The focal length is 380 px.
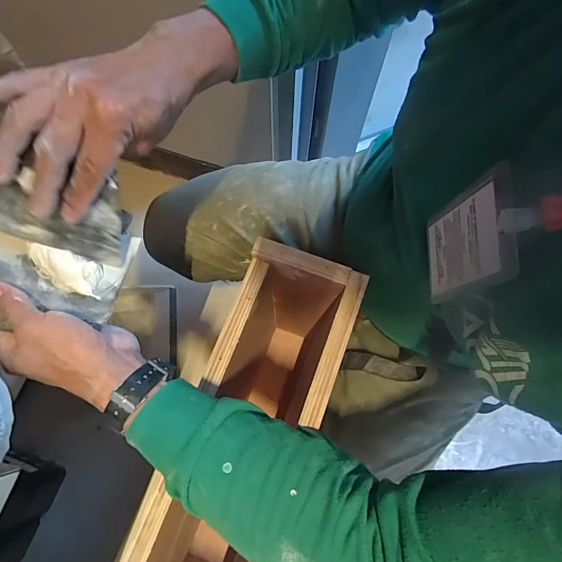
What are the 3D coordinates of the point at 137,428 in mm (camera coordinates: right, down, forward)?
(-107, 110, 286)

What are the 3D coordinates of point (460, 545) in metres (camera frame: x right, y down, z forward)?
(0.103, 0.152, 0.220)

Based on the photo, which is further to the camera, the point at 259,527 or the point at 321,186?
the point at 321,186

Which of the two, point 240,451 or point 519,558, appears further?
point 240,451

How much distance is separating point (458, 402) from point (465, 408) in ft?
0.05

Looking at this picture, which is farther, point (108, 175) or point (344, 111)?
point (344, 111)

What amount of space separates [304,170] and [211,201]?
0.476ft

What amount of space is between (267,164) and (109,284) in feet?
1.09

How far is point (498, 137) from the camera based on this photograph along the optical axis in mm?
220

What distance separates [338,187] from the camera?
0.55 metres

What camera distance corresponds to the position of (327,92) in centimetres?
69.9

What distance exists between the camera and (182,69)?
303mm

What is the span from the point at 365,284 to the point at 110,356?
240 millimetres

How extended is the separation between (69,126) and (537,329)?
330 millimetres

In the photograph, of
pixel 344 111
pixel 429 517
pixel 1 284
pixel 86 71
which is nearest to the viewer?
pixel 429 517

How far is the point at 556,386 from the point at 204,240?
17.95 inches

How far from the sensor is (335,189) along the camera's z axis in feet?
1.80

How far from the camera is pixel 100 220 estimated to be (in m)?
0.32

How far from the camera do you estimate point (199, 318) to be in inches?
33.84

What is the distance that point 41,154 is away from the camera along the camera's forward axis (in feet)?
0.91

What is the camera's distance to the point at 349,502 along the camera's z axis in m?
0.27

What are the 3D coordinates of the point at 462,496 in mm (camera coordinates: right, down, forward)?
(113, 135, 240)

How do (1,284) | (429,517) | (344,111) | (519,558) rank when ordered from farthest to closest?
(344,111), (1,284), (429,517), (519,558)
